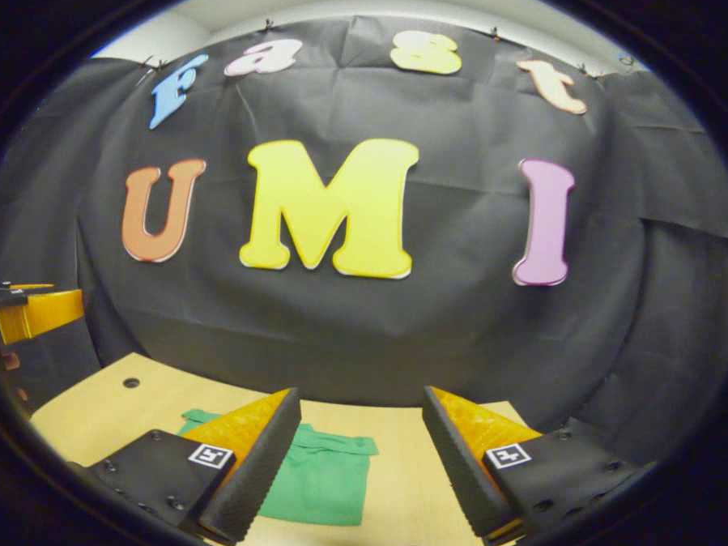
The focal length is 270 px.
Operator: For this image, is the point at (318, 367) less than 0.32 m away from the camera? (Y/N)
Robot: N
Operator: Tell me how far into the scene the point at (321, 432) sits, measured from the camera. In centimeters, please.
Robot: 43.4 cm
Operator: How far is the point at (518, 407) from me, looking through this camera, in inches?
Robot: 20.5 in
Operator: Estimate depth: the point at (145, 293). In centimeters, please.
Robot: 50.4 cm
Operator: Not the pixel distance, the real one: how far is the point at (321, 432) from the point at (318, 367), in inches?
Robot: 6.5 in
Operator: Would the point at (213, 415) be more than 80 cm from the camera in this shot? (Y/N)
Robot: N
